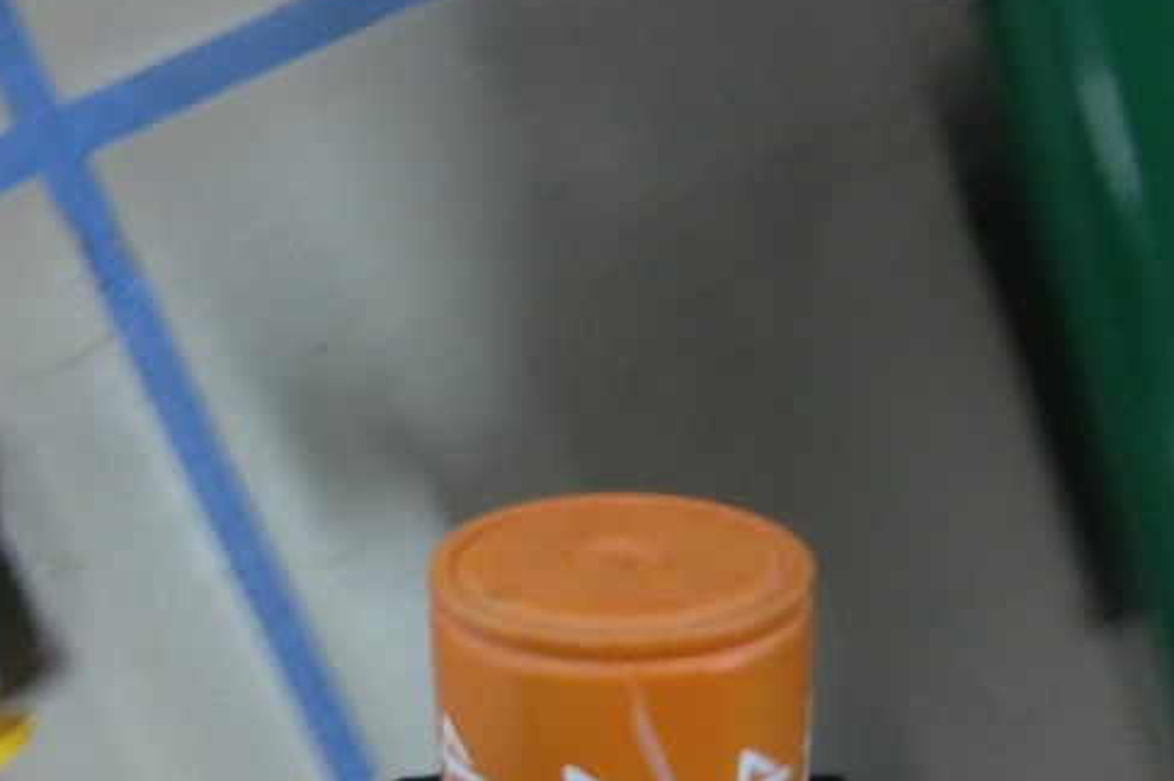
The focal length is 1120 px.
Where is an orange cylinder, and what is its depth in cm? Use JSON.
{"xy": [627, 634], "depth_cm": 11.8}
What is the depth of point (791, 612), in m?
0.126
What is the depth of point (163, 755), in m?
0.245
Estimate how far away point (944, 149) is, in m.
0.232
